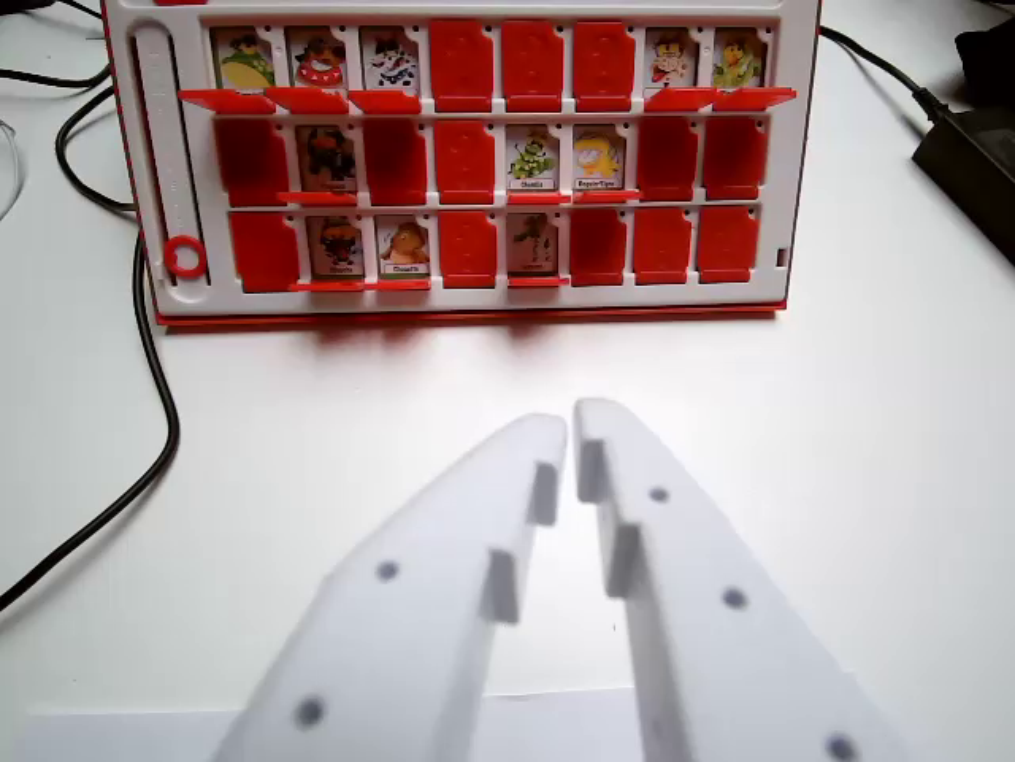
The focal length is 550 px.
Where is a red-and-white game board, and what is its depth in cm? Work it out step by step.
Location: (468, 159)
Opposite edges: (132, 161), (801, 161)
Apparent size = 801 - 132 = 669 px
Physical size ≈ 30.6 cm
Depth = focal length * physical size / apparent size = 550 * 30.6 / 669 = 25.2 cm
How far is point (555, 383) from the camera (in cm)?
26.3
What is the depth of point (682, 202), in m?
0.264
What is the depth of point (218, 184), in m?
0.249
